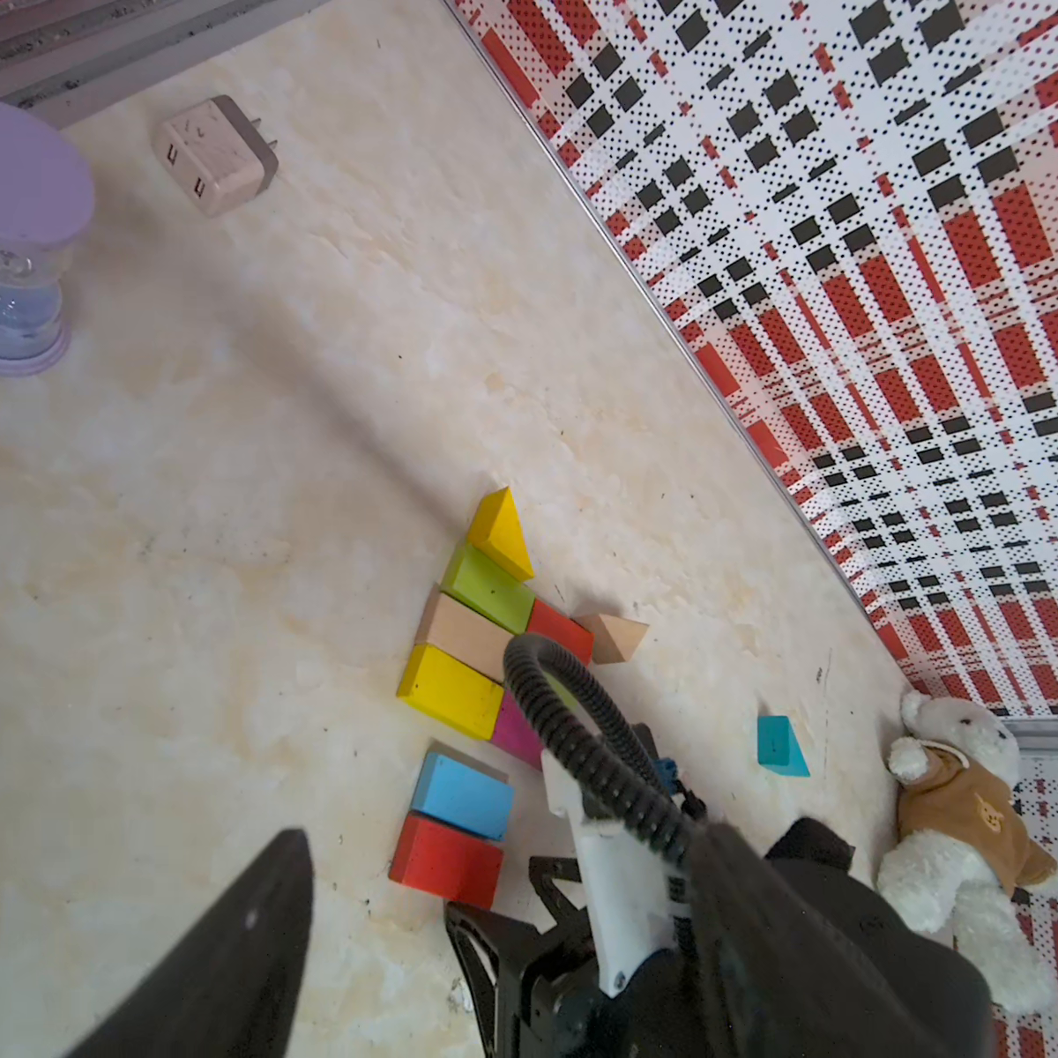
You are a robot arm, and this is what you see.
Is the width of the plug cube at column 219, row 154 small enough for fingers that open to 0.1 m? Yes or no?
Yes.

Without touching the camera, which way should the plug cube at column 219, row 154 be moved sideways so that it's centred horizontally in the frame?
right

